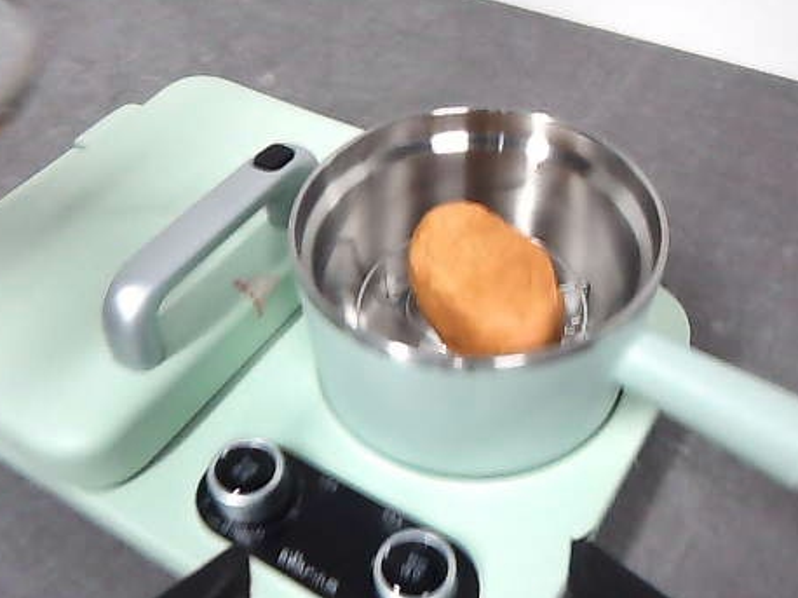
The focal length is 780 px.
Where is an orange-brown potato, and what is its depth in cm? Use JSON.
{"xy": [483, 281], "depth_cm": 31.6}
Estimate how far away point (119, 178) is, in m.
0.438
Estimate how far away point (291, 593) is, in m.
0.322
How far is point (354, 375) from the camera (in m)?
0.322
